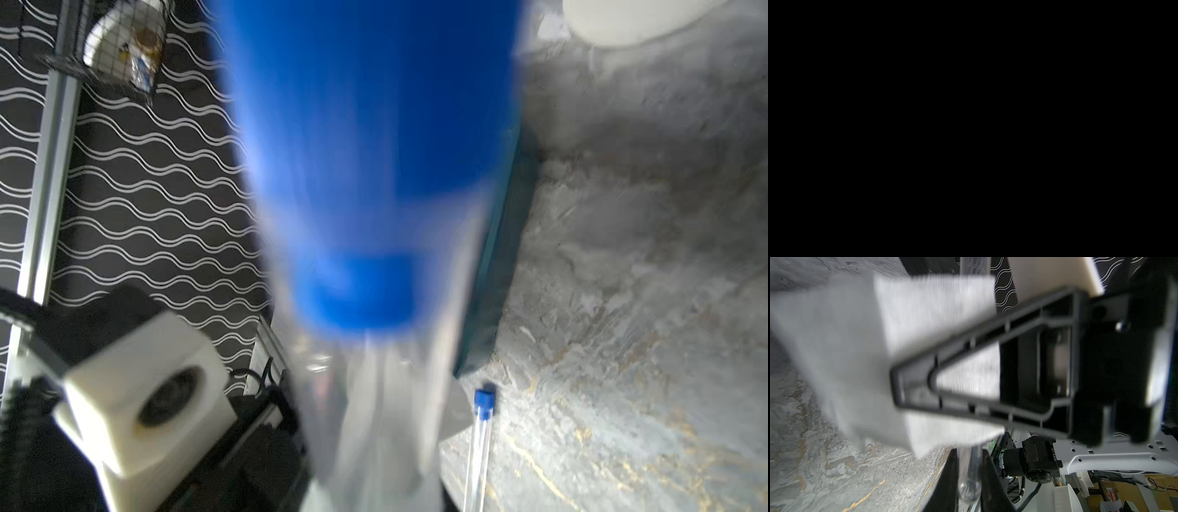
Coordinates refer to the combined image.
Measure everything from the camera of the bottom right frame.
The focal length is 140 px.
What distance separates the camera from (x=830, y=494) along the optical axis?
0.498 feet

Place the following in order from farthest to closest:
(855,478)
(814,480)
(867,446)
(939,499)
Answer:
(867,446)
(855,478)
(814,480)
(939,499)

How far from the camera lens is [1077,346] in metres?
0.065

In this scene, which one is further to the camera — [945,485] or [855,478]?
[855,478]

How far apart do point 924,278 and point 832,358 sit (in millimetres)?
50

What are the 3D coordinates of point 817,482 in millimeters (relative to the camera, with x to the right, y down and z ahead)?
(-158, 102, 147)

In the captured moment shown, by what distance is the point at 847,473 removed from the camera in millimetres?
166

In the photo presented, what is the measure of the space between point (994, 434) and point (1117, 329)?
7.1 cm

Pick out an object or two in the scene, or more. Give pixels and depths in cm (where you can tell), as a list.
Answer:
- clear test tube (970, 489)
- white tissue (858, 356): 5.8 cm

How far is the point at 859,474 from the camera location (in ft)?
0.571

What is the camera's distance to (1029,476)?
340 mm

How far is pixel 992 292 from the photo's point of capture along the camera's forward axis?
62 mm

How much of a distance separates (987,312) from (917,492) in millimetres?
263

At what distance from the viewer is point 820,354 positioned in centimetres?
5.9

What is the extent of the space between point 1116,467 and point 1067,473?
88mm

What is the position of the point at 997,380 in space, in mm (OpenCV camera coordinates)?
(13, 1, 69)

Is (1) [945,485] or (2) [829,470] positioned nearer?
(1) [945,485]

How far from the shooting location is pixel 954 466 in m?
0.077
